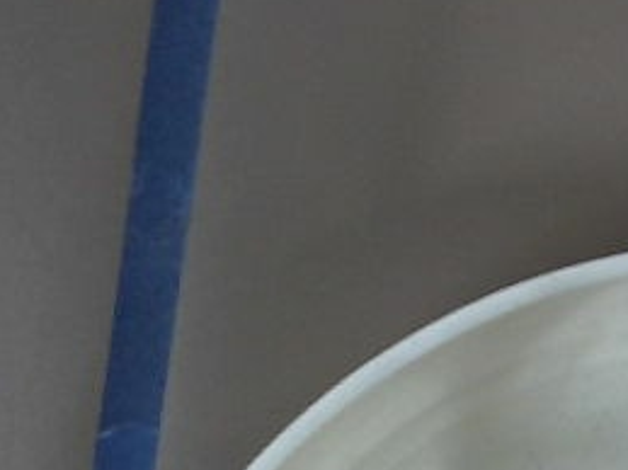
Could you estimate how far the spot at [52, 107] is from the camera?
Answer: ~18.9 centimeters
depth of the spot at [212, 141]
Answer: ~18.8 centimeters
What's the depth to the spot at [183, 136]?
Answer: ~18.8 centimeters
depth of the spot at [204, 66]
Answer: ~18.7 centimeters
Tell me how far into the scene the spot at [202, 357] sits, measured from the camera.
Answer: ~19.1 centimeters
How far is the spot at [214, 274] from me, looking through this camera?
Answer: ~19.0 centimeters
